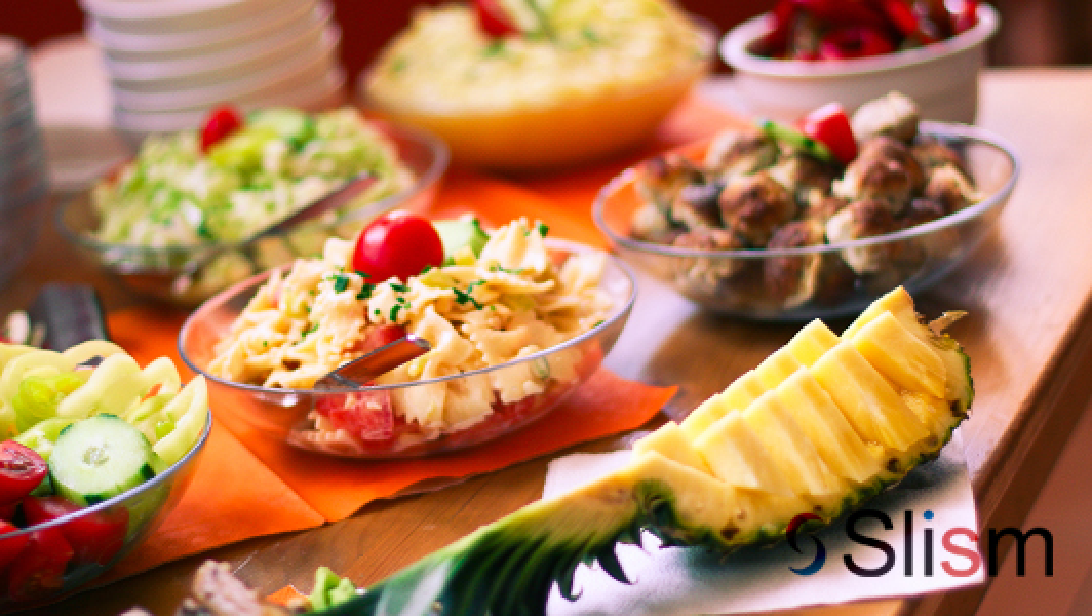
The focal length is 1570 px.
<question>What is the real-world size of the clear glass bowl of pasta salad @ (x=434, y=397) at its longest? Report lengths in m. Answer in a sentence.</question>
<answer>The overall length of the clear glass bowl of pasta salad @ (x=434, y=397) works out to 0.216 metres.</answer>
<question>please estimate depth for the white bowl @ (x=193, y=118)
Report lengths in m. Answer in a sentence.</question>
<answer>The range from the camera to the white bowl @ (x=193, y=118) is 1.207 metres.</answer>
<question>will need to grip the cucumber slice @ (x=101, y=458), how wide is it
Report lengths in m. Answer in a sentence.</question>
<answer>A grasp on the cucumber slice @ (x=101, y=458) requires a jaw opening of about 0.046 metres.</answer>
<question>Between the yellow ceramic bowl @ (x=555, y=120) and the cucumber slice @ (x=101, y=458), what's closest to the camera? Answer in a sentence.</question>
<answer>Out of the yellow ceramic bowl @ (x=555, y=120) and the cucumber slice @ (x=101, y=458), closest to the camera is the cucumber slice.</answer>
